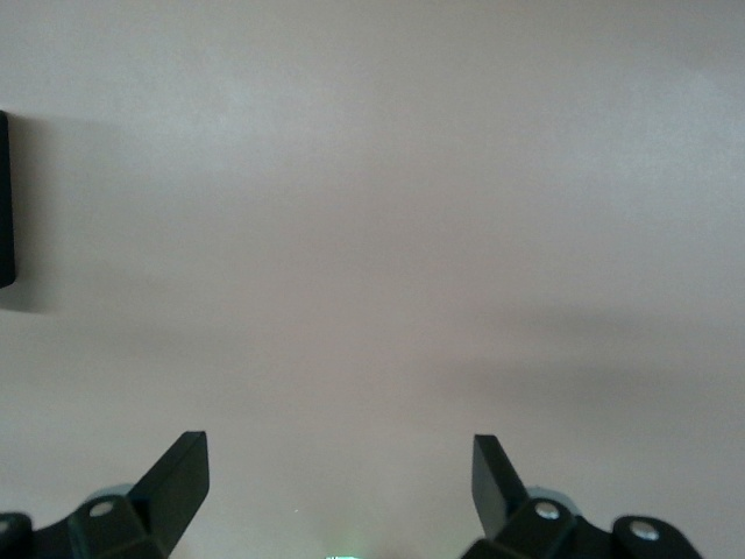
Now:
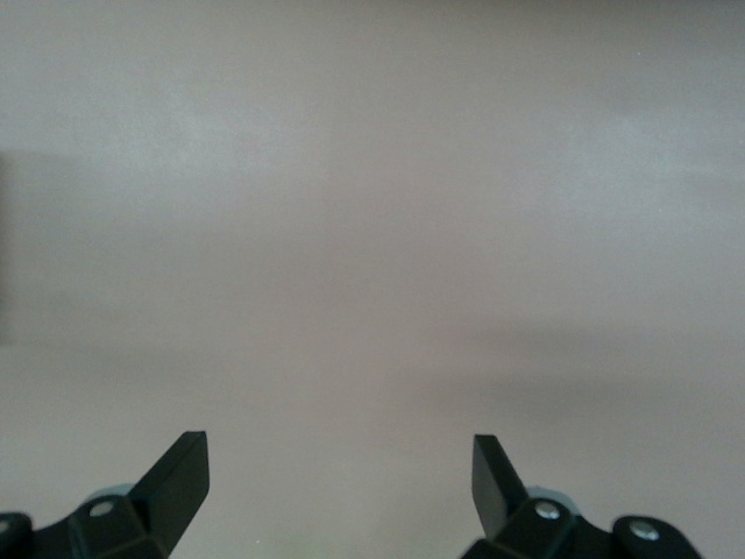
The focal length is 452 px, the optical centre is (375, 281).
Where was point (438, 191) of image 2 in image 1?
[487, 157]
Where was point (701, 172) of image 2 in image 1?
out of view
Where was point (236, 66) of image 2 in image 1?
[276, 26]
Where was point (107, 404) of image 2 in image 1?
[150, 372]
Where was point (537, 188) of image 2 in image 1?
[595, 153]
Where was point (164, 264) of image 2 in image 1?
[204, 233]
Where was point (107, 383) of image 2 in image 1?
[150, 351]
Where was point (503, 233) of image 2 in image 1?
[556, 202]
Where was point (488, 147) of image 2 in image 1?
[542, 108]
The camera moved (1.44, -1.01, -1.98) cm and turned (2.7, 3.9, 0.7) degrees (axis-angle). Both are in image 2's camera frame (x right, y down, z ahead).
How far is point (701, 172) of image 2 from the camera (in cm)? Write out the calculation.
Same point in image 1: out of view, so can't triangulate
Estimated depth: about 55.9 cm
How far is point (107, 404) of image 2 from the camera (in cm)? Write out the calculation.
Same point in image 1: (150, 372)
Lens distortion: small
Without the rotation = (150, 372) rotated by (-2.7, -3.9, -0.7) degrees = (109, 401)
Disparity in y = 401 - 404 = -3 px, too small to triangulate
Estimated depth: about 60.2 cm
